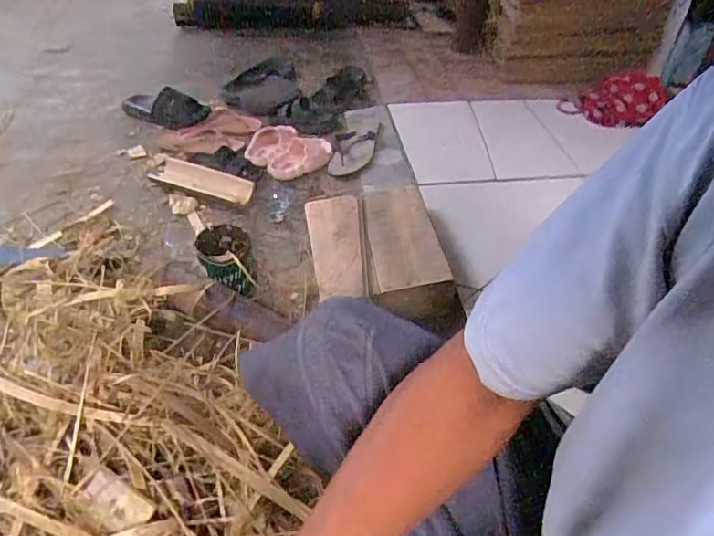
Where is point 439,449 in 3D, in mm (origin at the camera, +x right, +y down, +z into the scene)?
(56, 124, 353)

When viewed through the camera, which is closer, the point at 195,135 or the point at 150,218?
the point at 150,218

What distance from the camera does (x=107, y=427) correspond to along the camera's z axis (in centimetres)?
67.2

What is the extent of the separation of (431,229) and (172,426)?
58.9cm

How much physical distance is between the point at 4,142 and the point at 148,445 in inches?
38.05

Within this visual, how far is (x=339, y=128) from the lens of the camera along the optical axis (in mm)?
1313

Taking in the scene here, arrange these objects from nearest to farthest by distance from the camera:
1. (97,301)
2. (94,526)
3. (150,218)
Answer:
(94,526), (97,301), (150,218)

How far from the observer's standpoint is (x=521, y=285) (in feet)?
1.08

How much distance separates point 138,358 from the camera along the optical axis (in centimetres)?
71.2

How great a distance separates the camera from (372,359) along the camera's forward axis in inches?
17.34

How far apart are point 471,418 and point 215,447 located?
43.6 cm

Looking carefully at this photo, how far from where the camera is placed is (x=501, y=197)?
1145 mm

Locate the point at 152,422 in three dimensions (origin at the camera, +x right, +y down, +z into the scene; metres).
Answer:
(-0.272, 0.205, 0.689)

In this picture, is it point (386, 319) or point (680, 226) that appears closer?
point (680, 226)

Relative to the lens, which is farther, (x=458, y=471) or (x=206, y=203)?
(x=206, y=203)

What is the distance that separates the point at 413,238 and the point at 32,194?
822 mm

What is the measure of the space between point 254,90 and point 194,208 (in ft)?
1.77

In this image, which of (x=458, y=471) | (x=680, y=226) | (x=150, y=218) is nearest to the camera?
(x=680, y=226)

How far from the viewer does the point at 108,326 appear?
0.73 metres

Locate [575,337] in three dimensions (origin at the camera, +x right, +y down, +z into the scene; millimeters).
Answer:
(121, 38, 286)

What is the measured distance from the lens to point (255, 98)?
4.989 ft

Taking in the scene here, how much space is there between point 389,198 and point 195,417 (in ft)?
1.89

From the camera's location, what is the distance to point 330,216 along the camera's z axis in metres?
1.00
